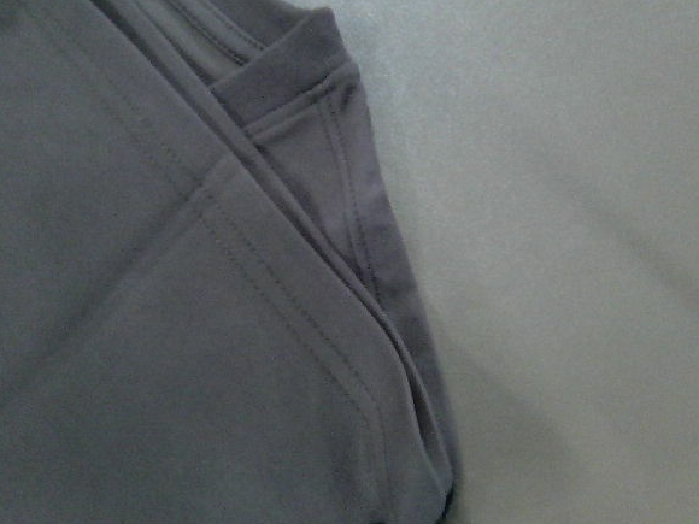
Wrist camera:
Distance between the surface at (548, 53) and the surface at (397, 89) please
1.8 inches.
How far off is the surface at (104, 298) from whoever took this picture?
6.7 inches.
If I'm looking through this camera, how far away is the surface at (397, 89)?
6.6 inches.
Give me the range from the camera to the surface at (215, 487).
6.3 inches.
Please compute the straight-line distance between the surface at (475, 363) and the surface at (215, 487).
3.2 inches.
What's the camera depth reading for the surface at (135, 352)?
6.6 inches.
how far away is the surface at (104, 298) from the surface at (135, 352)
0.8 inches.
